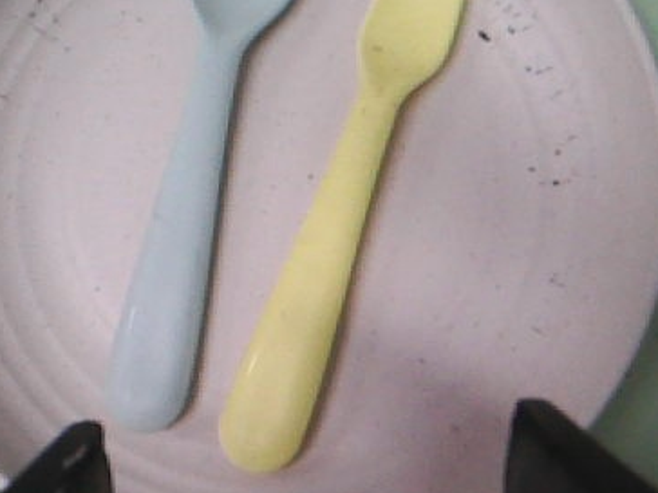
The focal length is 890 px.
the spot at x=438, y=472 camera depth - 213 mm
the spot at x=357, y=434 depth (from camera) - 226 mm
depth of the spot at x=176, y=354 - 226 mm
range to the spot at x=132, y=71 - 252 mm
